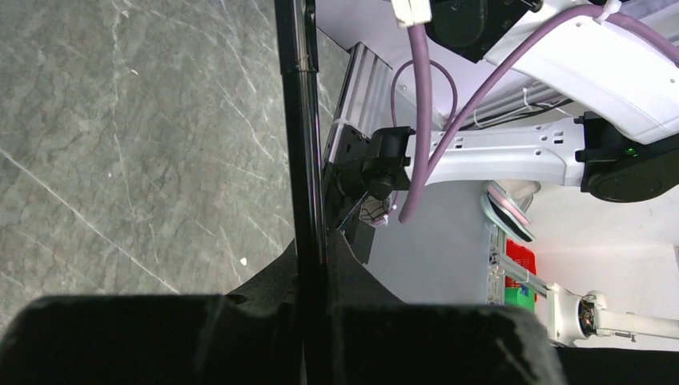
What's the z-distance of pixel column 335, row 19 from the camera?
roughly 643 millimeters
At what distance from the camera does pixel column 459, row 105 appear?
roughly 776 millimeters
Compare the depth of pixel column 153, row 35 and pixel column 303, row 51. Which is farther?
pixel column 153, row 35
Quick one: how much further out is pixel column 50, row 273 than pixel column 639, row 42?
roughly 66 millimeters
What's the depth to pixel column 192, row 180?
roughly 427 millimeters
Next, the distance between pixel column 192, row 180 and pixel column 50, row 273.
roughly 166 millimeters
